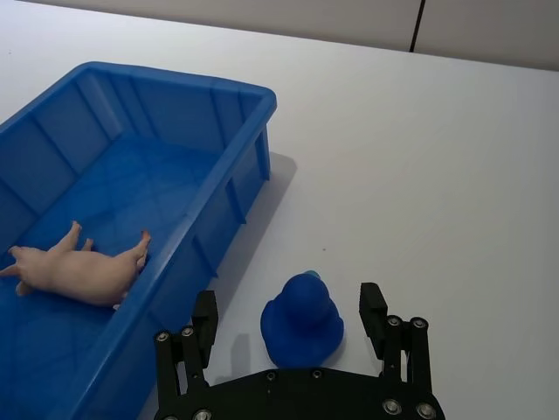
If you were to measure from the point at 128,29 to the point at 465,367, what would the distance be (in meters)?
0.548

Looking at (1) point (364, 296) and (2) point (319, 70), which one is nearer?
(1) point (364, 296)

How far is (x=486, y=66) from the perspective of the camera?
0.371 metres

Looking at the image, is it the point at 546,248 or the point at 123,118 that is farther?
the point at 123,118

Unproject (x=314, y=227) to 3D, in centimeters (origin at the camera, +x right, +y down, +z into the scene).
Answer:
(2.8, 1.2, 25.8)

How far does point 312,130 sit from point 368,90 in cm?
8.7

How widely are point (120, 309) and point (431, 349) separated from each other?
0.172 metres

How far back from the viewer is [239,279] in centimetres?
23.3

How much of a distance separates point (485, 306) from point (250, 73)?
327 millimetres

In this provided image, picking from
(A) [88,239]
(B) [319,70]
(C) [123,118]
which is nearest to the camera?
(A) [88,239]

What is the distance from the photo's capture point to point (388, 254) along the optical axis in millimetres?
241

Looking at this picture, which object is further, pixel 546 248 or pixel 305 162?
pixel 305 162

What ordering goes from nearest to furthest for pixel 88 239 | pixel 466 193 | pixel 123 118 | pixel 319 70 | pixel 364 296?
1. pixel 364 296
2. pixel 88 239
3. pixel 466 193
4. pixel 123 118
5. pixel 319 70

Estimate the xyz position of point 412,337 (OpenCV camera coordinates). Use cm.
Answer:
(5.6, 5.3, 14.2)

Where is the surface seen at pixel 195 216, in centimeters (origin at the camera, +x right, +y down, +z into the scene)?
(-4.4, 0.3, 18.4)

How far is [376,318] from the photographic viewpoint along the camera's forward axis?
0.506 feet

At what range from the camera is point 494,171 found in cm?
28.3

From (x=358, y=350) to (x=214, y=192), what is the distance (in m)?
0.125

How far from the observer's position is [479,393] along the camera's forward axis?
0.607ft

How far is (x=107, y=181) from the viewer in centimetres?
29.4

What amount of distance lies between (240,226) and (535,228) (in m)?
0.216

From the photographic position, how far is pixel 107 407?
15.4 centimetres

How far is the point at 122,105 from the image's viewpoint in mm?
303
